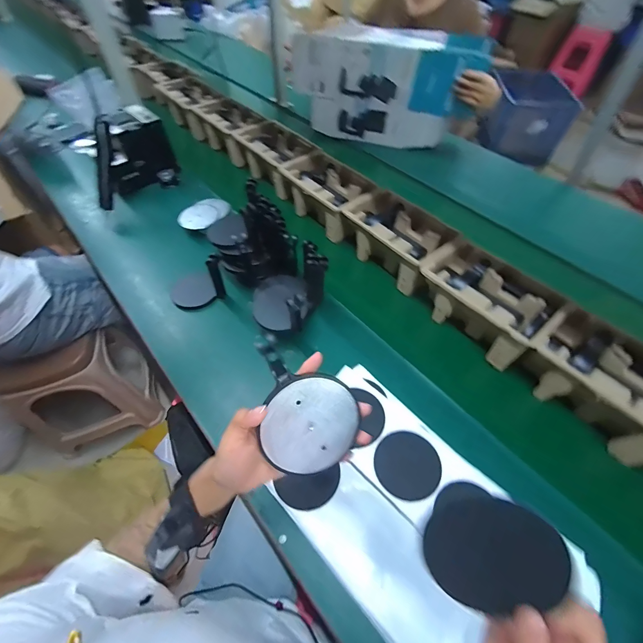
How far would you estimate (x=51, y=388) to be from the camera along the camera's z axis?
0.865 metres

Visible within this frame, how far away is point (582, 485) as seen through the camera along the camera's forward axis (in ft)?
1.993

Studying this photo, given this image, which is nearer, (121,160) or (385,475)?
(385,475)

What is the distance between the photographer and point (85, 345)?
3.079 feet

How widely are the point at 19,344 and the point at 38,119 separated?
86.4 centimetres

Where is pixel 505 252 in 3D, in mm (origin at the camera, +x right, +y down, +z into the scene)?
(838, -315, 1444)

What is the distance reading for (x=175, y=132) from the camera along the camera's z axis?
1049 mm

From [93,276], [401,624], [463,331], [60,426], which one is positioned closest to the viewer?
[401,624]

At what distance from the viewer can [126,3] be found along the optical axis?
6.081ft

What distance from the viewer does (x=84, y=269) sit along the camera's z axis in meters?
0.911

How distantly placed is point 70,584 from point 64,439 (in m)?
1.098

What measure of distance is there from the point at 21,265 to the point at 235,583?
876 mm

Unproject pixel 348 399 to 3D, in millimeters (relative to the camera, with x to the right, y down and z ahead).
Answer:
(26, 76, 308)

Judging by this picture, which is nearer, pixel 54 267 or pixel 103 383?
pixel 54 267

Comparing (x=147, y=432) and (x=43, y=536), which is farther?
(x=147, y=432)

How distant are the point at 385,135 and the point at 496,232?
68.8 centimetres

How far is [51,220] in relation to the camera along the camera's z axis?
1293 mm

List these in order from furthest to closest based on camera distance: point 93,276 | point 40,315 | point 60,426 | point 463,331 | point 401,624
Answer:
point 60,426 → point 93,276 → point 40,315 → point 463,331 → point 401,624

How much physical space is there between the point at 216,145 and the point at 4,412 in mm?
1081

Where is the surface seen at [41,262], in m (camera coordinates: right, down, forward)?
(-0.735, -0.154, 0.834)

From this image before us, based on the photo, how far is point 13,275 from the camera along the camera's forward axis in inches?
29.99

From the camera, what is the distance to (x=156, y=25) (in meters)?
1.759

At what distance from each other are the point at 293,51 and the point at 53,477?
1404 millimetres
